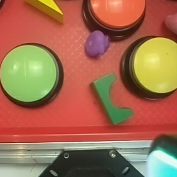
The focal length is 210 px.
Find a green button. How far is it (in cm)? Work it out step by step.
Pixel: (29, 73)
Edges: (30, 43), (30, 107)
Apparent span = 107 - 43 = 64 px
Real span ~ 8.0 cm
Distance = focal length * real span / apparent span = 210 * 8.0 / 64 = 26.2 cm
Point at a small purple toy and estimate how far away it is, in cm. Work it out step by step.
Pixel: (97, 42)
Edges: (89, 55), (103, 34)
Apparent span = sqrt((103 - 89)**2 + (55 - 34)**2) = 25 px
Real span ~ 3.3 cm
Distance = focal length * real span / apparent span = 210 * 3.3 / 25 = 27.7 cm
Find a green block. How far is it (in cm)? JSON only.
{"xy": [105, 98], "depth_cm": 25.9}
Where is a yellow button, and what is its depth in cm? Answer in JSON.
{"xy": [159, 65], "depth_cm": 25.1}
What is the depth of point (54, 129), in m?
0.283
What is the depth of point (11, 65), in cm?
25.0
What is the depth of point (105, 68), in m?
0.287
